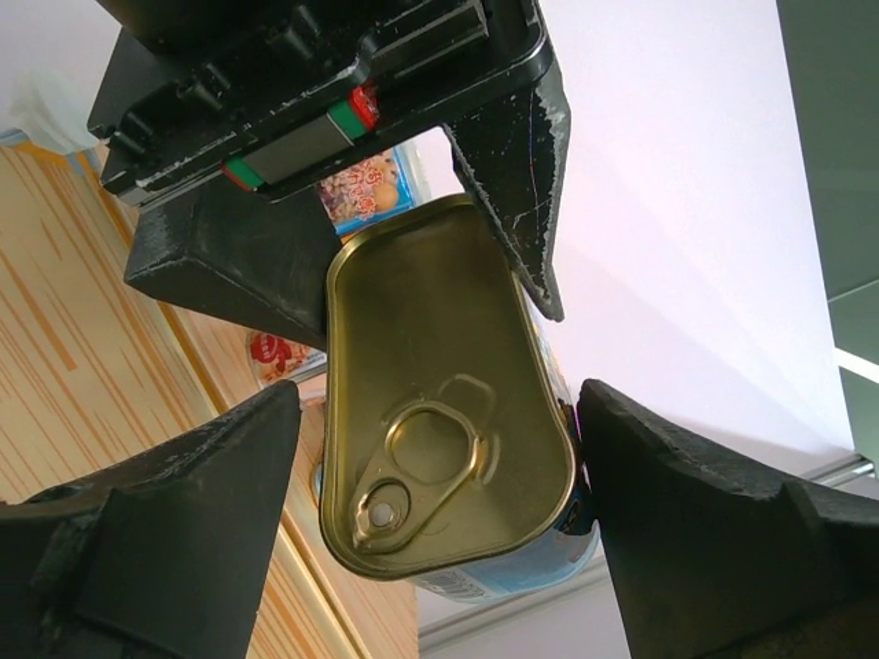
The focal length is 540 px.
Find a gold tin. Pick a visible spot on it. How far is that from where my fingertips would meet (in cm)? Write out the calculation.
Where the fingertips would meet: pixel (437, 389), depth ≈ 14.9 cm
Gold tin: pixel (449, 459), depth ≈ 10.9 cm
Ahead = object depth − fingertip depth = 10.9 − 14.9 = -4.0 cm
Right of the fingertips ≈ 0.3 cm
Down from the fingertips ≈ 1.0 cm
Total distance = √(ahead² + right² + down²) = √((-4.0)² + 0.3² + 1.0²) = 4.1 cm
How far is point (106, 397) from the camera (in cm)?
25.5
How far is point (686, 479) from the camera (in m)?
0.084
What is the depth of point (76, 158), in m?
0.229
